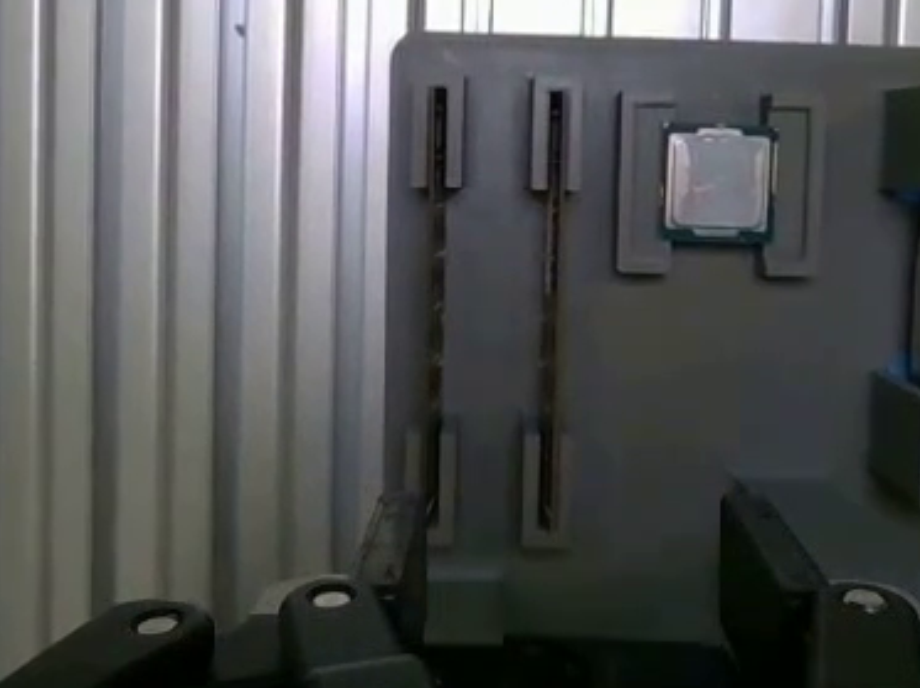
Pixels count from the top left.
If the grey parts holder located at 709,366 must leave the photo by the nearest side, which way does it travel, right or left?

right

If this photo were flipped horizontally, which side would the grey parts holder located at 709,366 be on, right or left?

left

